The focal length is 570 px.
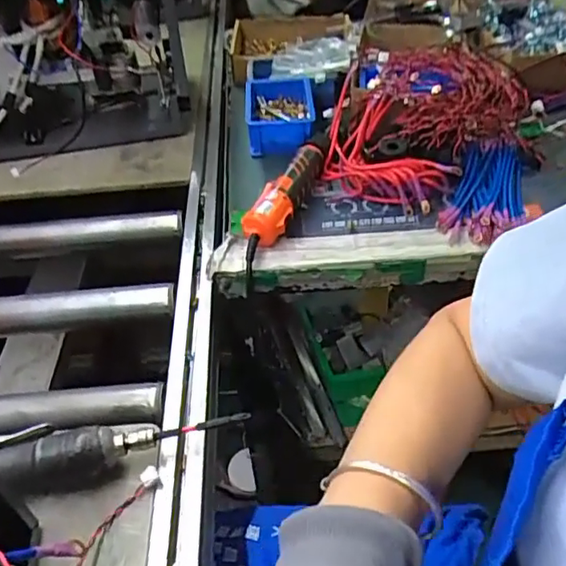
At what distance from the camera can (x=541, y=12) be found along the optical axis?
0.98 metres

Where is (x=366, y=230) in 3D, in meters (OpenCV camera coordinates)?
(0.101, -0.063, 0.686)

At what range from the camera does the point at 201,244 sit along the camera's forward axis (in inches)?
29.31

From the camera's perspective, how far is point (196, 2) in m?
1.37

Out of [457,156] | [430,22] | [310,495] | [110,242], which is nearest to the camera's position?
[457,156]

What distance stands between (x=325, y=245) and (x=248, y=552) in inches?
13.17

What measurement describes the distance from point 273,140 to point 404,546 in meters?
0.64

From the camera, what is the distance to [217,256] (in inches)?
25.84

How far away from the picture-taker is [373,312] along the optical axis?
1002 mm

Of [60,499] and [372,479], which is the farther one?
[60,499]

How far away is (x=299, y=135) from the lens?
0.80 meters

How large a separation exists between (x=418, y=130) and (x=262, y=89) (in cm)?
30.5

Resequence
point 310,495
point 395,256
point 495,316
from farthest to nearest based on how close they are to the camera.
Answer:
1. point 310,495
2. point 395,256
3. point 495,316

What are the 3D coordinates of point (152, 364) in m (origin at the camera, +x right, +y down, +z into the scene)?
(-0.330, 0.206, 1.448)

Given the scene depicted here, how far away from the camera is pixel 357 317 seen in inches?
39.81

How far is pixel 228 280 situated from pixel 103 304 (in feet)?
0.50

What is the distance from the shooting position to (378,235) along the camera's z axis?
2.225 ft

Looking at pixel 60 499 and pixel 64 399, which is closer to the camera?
pixel 60 499

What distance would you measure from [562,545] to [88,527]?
0.37m

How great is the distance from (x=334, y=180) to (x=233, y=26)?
2.086 feet

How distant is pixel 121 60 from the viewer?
980 millimetres

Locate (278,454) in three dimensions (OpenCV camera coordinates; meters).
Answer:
(-0.007, 0.269, 0.897)

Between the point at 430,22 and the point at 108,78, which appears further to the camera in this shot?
the point at 430,22
